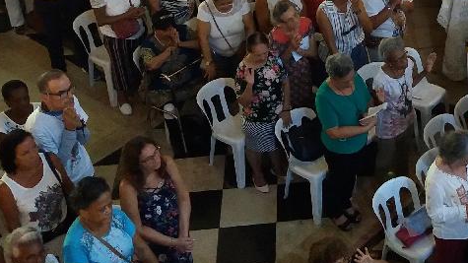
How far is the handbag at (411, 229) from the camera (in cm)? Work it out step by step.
Edge pixels: (397, 238), (429, 217)
Real size ≈ 21.1 cm
Apparent size = √((429 - 397)² + (238 - 217)²) = 38 px
Focal length ≈ 920 px
Distance = focal length × real size / apparent size = 920 × 21.1 / 38 = 510.8 cm
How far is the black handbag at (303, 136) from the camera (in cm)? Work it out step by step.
Edge pixels: (303, 116), (303, 161)
Real size ≈ 27.3 cm
Apparent size = 161 - 116 = 45 px
Distance = focal length × real size / apparent size = 920 × 27.3 / 45 = 558.1 cm
